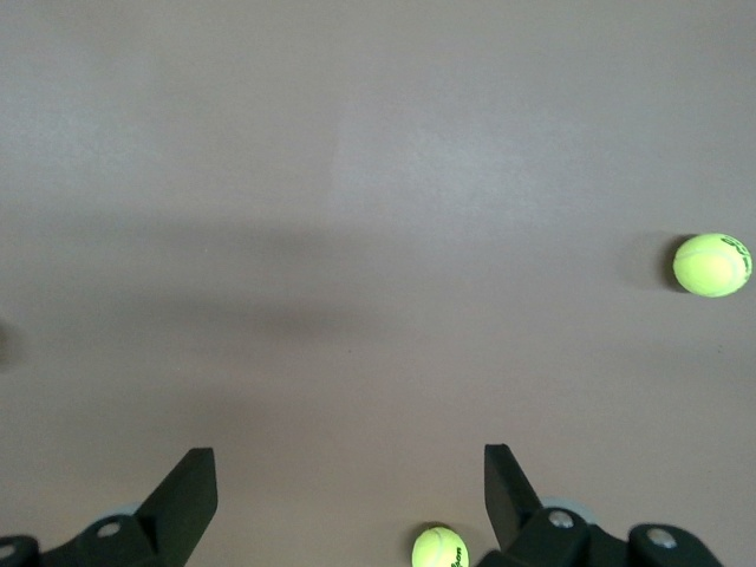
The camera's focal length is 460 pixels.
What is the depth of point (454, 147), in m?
0.487
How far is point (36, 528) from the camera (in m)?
0.575
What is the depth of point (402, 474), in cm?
56.1
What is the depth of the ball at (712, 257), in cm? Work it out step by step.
True span ≈ 6.5 cm
Opposite edges: (712, 234), (712, 297)
Span in pixels = 297 − 234 = 63 px
Depth = focal length × true span / span in pixels = 460 × 6.5 / 63 = 47.5 cm
